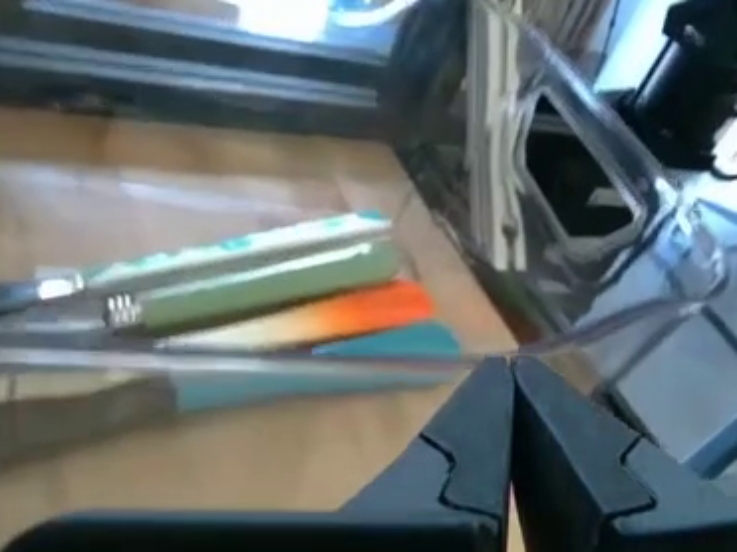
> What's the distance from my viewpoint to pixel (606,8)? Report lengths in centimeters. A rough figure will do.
Around 316 cm
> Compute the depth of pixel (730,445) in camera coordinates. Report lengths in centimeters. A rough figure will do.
Around 74 cm
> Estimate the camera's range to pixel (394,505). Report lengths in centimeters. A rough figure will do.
Around 6 cm
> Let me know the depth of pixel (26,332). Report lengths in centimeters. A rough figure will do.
Around 20 cm
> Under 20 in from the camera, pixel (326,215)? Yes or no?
Yes
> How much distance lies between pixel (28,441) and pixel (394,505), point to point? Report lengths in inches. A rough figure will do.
Around 6 in
